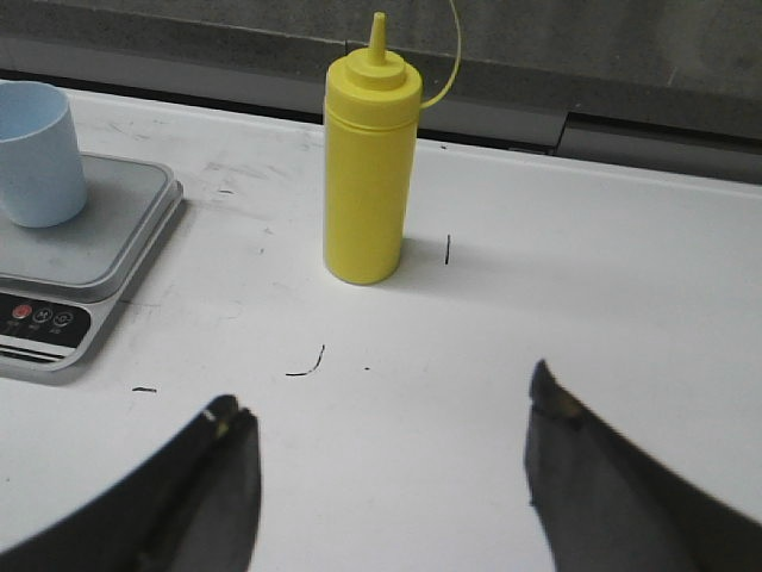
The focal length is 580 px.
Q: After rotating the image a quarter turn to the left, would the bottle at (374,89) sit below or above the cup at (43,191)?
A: above
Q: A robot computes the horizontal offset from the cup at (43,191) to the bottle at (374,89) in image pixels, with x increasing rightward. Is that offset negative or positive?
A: positive
